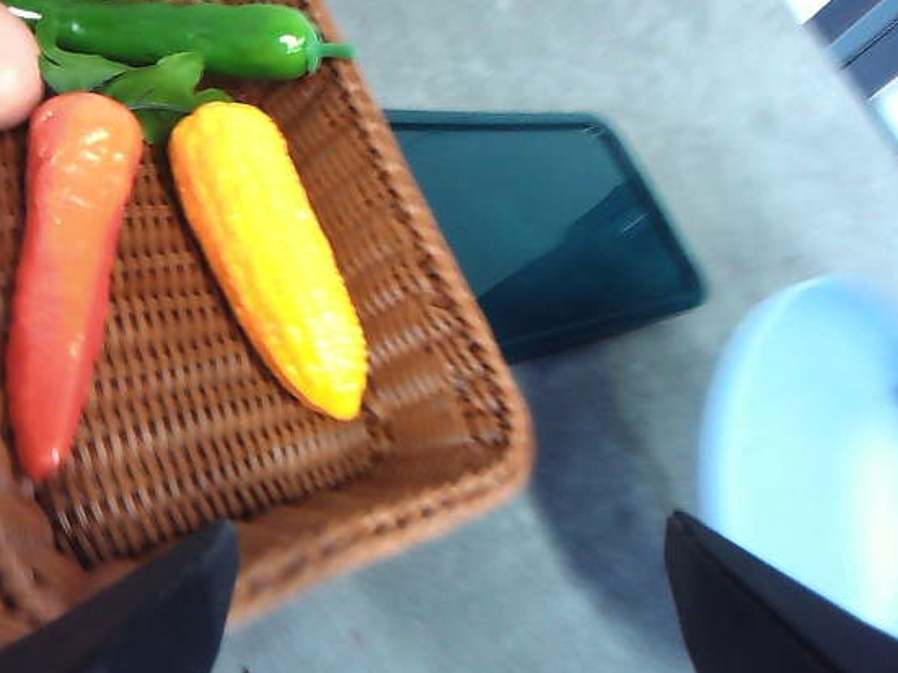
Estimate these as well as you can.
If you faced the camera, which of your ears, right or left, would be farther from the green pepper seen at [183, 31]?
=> left
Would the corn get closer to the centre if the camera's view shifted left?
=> yes
